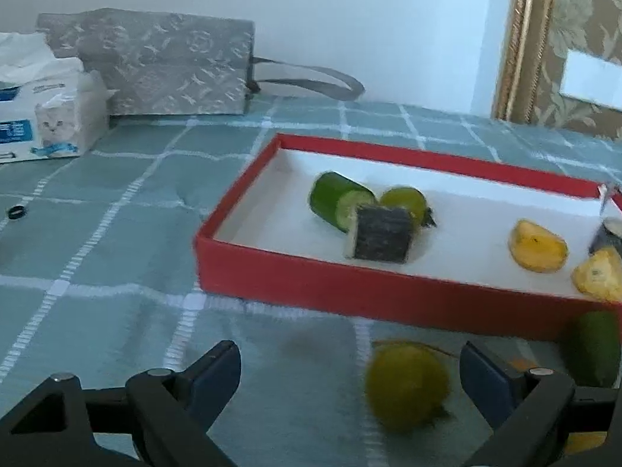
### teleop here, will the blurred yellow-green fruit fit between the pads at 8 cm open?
Yes.

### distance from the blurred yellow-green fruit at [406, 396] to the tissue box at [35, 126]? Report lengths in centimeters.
41.2

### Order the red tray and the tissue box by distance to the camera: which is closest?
red tray

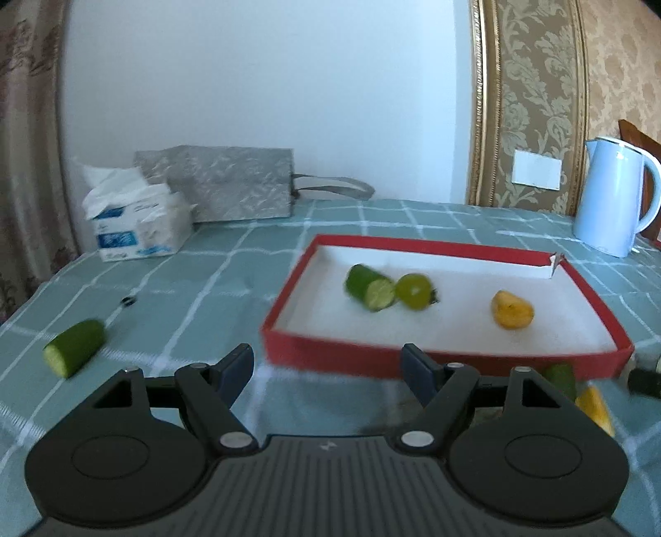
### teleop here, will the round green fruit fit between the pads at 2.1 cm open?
No.

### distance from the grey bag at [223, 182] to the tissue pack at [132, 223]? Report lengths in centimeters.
17.4

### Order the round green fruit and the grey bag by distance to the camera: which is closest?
round green fruit

